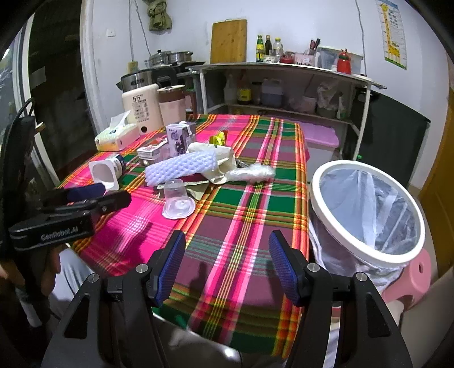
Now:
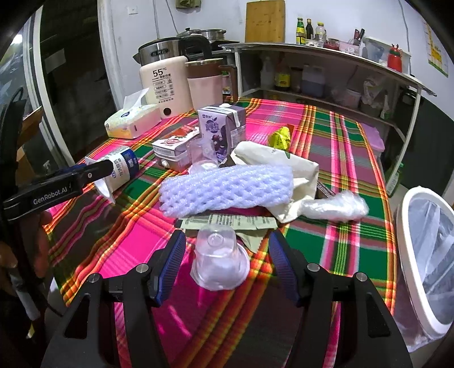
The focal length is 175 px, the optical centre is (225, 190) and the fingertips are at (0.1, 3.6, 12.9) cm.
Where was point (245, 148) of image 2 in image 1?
[193, 146]
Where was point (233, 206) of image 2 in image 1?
[184, 174]
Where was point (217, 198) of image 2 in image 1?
[175, 171]
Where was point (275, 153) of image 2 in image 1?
[209, 146]
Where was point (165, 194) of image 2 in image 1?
[148, 173]
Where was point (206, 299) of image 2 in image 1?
[171, 224]
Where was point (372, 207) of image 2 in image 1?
[286, 173]
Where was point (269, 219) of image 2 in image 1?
[205, 181]
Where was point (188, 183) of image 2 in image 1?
[160, 165]
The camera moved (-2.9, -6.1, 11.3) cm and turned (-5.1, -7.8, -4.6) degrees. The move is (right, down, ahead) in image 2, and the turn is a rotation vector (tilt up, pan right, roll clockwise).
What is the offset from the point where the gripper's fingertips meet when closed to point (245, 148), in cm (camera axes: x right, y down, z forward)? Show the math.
In image 1: (193, 146)
Lens distortion: too large to triangulate
Depth ≈ 17.1 cm
Right of the camera = (x - centre x) * depth / focal length = (245 - 225) * 17.1 / 175 = 2.0 cm
Down from the camera = (y - centre y) * depth / focal length = (148 - 190) * 17.1 / 175 = -4.1 cm
Offset = (right, down, depth) - fingertips = (2.0, -4.1, 17.1) - (0.1, 3.6, 12.9) = (1.9, -7.7, 4.2) cm
Between the fingers? no
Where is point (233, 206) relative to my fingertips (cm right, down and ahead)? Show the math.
In image 1: (184, 174)
Lens distortion: small
Without the rotation = (184, 174) rotated by (5.1, 7.8, 4.6) degrees = (210, 156)
Parallax in y = 156 - 206 = -50 px
Pixels from centre = 156 - 190 = -34 px
Depth = (focal length * move down - pixels from centre * move ahead) / parallax = (175 * (-6.1) - (-34) * 11.3) / (-50) = (-1067.5 - (-384.2)) / (-50) = -683.3 / (-50) = 13.7 cm
Right of the camera = (x - centre x) * depth / focal length = (233 - 225) * 13.7 / 175 = 0.6 cm
Down from the camera = (y - centre y) * depth / focal length = (206 - 190) * 13.7 / 175 = 1.3 cm
Offset = (right, down, depth) - fingertips = (0.6, 1.3, 13.7) - (0.1, 3.6, 12.9) = (0.5, -2.3, 0.8) cm
Between the fingers? no
